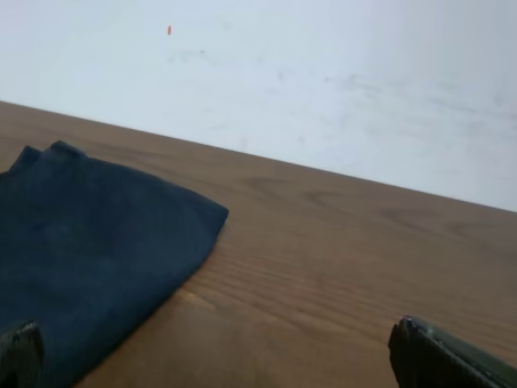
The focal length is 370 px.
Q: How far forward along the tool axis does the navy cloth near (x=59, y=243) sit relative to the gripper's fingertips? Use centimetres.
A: 19.4 cm.
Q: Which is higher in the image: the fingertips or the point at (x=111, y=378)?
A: The fingertips.
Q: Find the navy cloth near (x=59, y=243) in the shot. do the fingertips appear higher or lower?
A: Lower.
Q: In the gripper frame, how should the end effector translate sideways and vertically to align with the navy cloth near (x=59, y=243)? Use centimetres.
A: Left 13.3 cm, down 9.3 cm.
